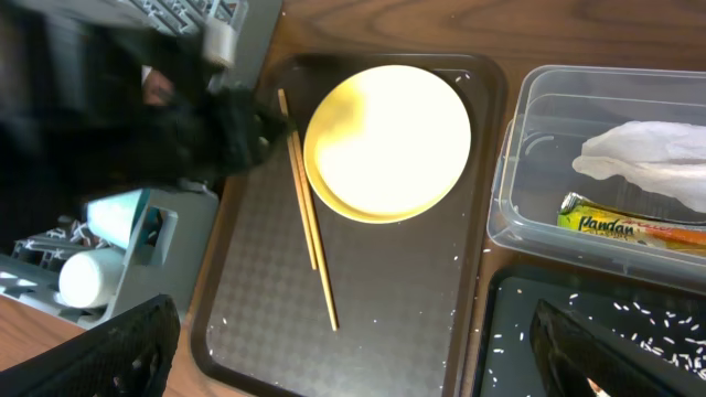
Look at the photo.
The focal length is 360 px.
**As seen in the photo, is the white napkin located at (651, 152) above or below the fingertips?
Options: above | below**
above

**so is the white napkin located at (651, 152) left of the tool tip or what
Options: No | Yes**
No

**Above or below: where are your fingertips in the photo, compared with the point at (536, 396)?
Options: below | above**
above

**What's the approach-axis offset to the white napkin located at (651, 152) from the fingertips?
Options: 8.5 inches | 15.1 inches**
8.5 inches

